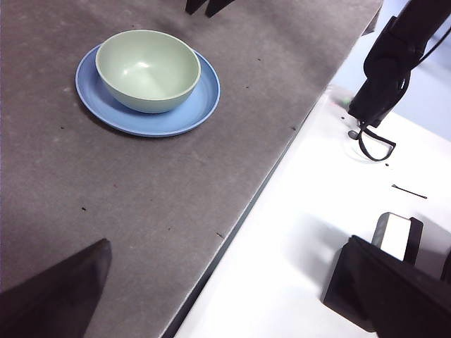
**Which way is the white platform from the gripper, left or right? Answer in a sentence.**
The white platform is positioned to the gripper's right.

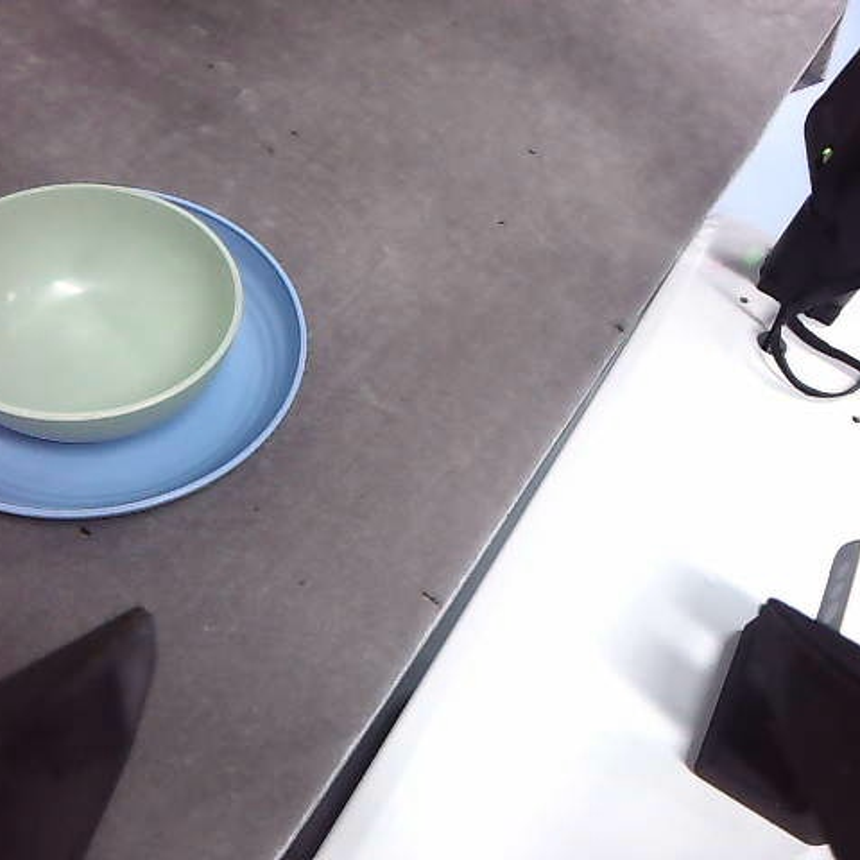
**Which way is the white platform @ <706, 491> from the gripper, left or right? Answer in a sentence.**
The white platform @ <706, 491> is positioned to the gripper's right.

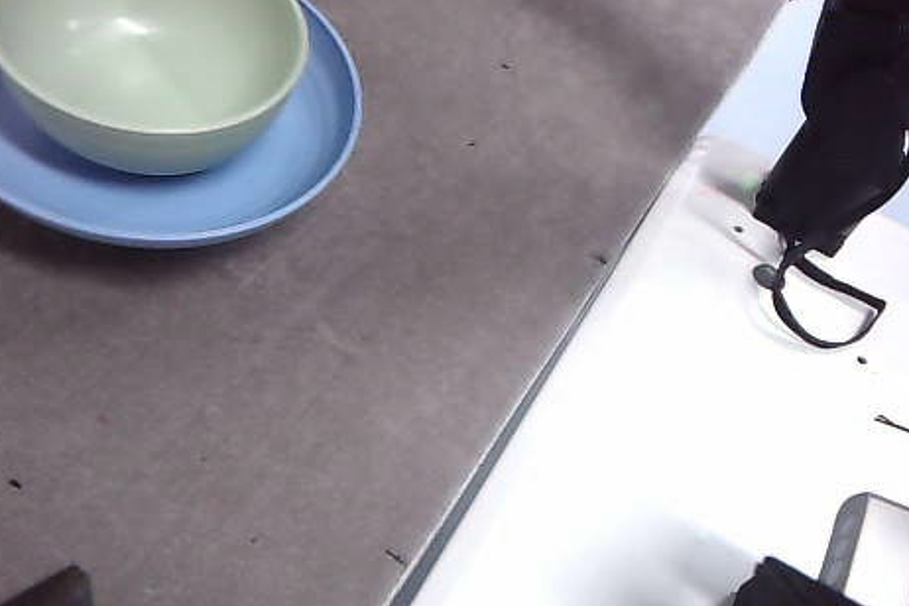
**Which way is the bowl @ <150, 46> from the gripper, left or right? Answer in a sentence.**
The bowl is positioned to the gripper's left.

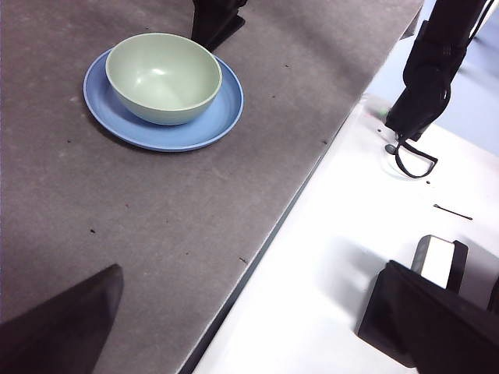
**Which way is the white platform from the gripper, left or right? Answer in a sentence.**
The white platform is positioned to the gripper's right.

